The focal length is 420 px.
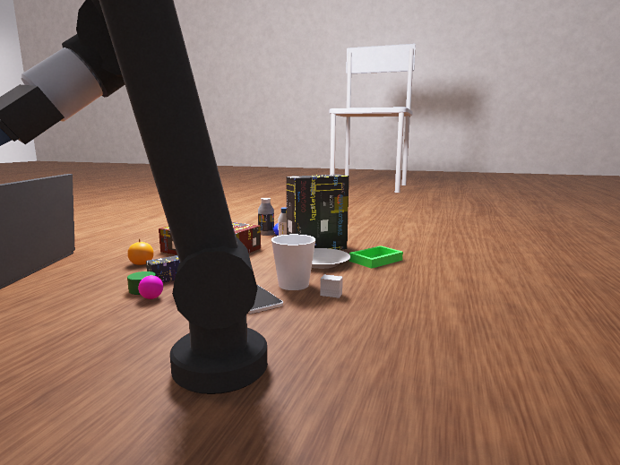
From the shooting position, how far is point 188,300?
0.48 meters

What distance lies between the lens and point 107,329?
0.68 metres

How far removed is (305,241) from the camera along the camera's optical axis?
0.90 meters

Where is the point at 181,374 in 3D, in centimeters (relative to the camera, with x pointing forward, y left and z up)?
(50.9, 15.8, -17.3)

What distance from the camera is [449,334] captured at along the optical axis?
66.6cm

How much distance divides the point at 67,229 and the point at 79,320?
1.500ft

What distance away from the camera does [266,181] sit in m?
2.94

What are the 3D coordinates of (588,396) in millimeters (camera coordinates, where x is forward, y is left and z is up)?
(509, -337, -199)

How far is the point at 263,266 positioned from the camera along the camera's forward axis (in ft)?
3.32

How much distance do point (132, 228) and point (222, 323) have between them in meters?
1.07

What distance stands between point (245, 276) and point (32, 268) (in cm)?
71.9

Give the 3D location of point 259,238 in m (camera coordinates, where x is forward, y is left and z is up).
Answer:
(1.161, 0.141, -0.017)

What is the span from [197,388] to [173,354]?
58mm

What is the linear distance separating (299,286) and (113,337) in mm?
356

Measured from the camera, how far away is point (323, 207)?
1110 millimetres

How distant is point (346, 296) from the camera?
825 millimetres

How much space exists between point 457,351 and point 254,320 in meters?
0.33

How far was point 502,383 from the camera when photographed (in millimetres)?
533
